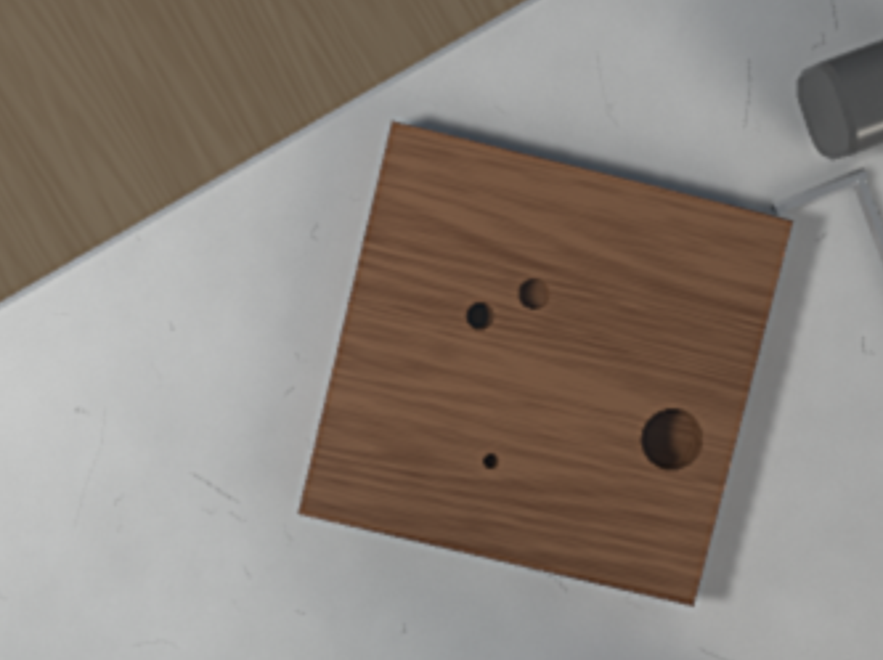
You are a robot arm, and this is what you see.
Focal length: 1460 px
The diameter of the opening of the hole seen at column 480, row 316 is 0.8cm.
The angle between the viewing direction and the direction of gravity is 4 degrees.
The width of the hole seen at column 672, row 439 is 1.9cm.
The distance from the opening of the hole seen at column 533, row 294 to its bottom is 0.6cm.
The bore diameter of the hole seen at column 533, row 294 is 0.9cm.
